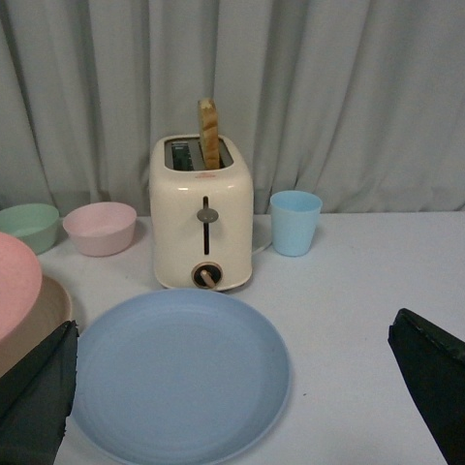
In terms of horizontal position, does the gripper sit left of the blue plate at (183, 368)?
=> No
To bring the blue plate at (183, 368) over to the cream toaster, does the robot need to move it down or up in the image?
=> Up
Would a 17 centimeters forward shift leave the gripper's fingertips beyond the cream toaster?
=> No
